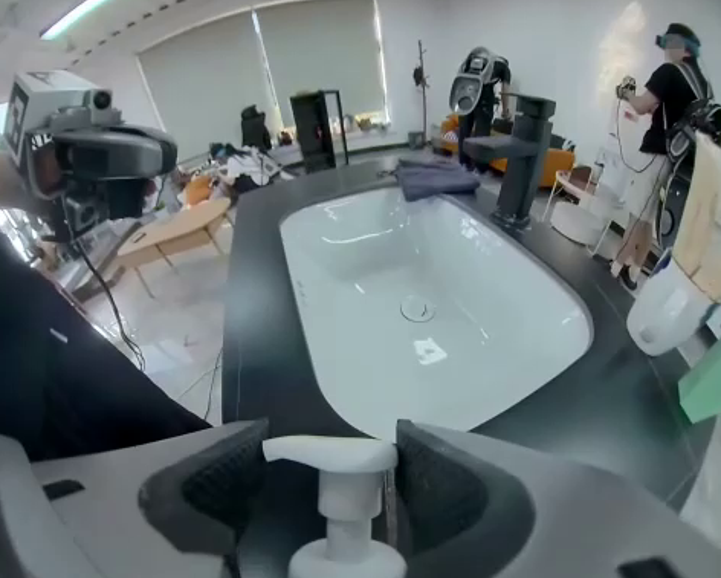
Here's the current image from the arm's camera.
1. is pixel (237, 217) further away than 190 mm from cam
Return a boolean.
true
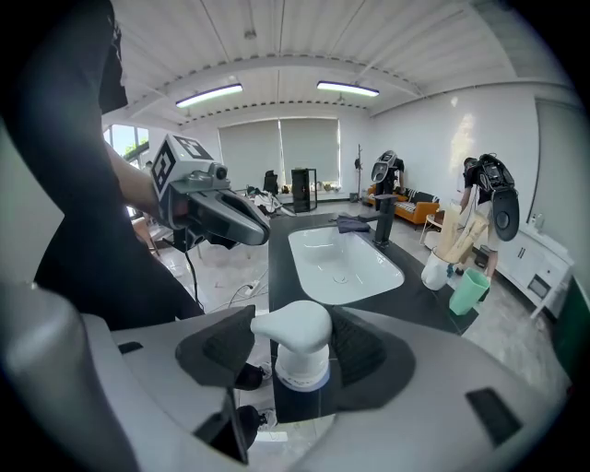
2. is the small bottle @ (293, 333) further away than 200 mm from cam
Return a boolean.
false
